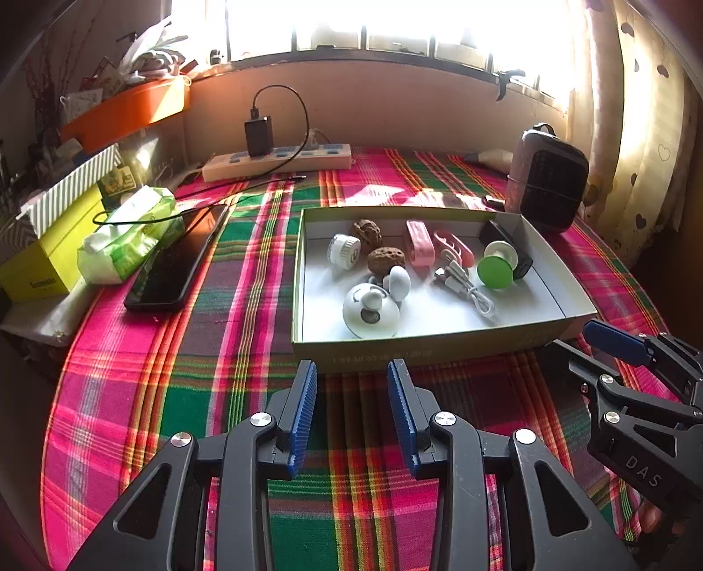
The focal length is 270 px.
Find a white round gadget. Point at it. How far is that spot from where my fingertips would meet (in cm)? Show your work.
Where the fingertips would meet: pixel (351, 369), depth: about 13.1 cm
White round gadget: pixel (369, 310), depth: about 17.1 cm
Ahead = object depth - fingertip depth = 17.1 - 13.1 = 4.0 cm
Right of the fingertips: about 1.2 cm
Down from the fingertips: about -2.7 cm
Distance = sqrt(ahead^2 + right^2 + down^2) = sqrt(4.0^2 + 1.2^2 + (-2.7)^2) = 5.0 cm
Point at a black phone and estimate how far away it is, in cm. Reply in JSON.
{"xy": [162, 284], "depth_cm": 20.3}
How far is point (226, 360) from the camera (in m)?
0.168
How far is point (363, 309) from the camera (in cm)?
17.0
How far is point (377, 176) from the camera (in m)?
0.380
